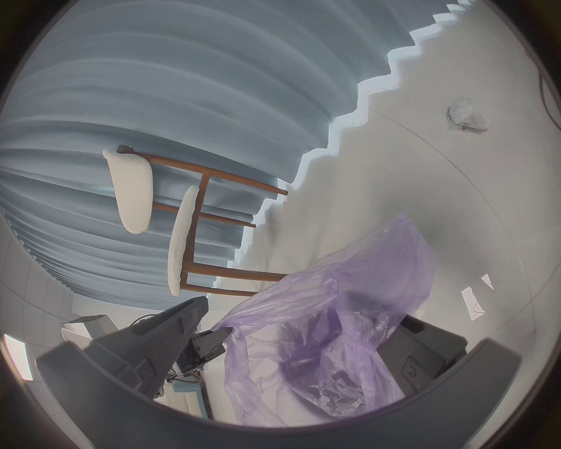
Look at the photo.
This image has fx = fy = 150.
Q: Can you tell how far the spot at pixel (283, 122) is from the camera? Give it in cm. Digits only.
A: 43.7
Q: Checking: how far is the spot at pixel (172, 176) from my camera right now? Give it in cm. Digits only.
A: 60.5
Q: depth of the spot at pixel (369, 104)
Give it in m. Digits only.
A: 0.407
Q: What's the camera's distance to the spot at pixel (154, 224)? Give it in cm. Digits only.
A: 68.7
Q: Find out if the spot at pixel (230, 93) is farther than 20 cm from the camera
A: yes
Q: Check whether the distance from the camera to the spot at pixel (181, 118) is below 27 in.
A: yes
